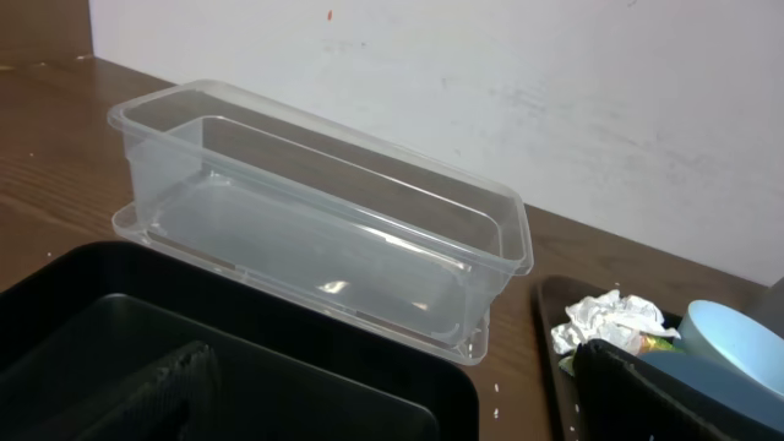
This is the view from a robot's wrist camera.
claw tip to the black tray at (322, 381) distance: 19.6 centimeters.
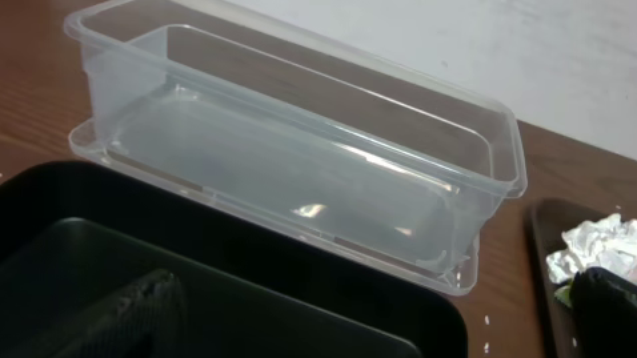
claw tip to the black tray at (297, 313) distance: 19.5 centimeters.
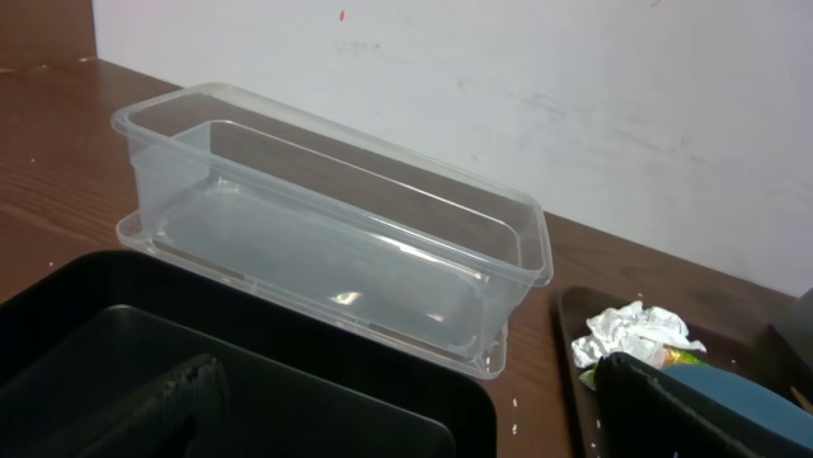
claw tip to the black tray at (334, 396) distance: 19.6 centimeters.
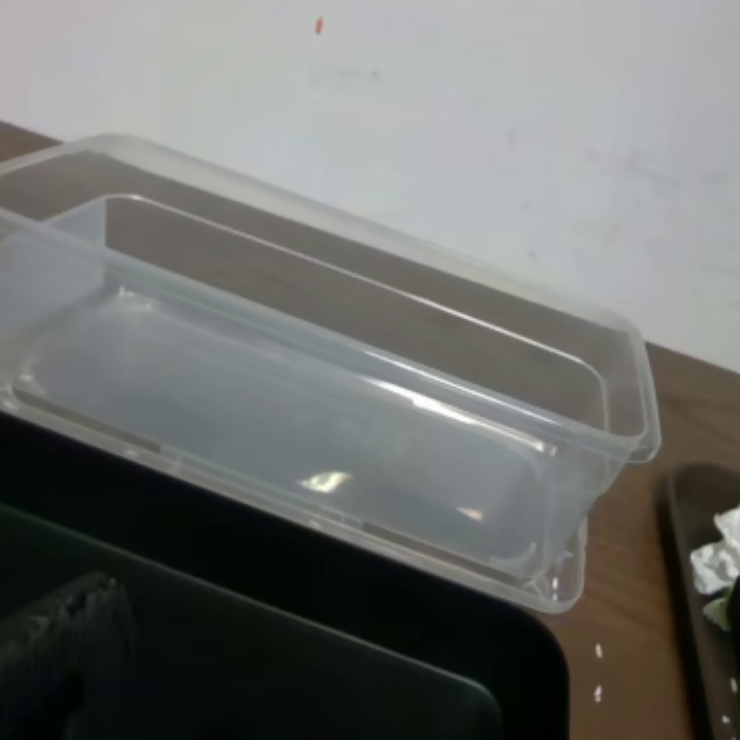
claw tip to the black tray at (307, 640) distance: 19.6 centimeters.
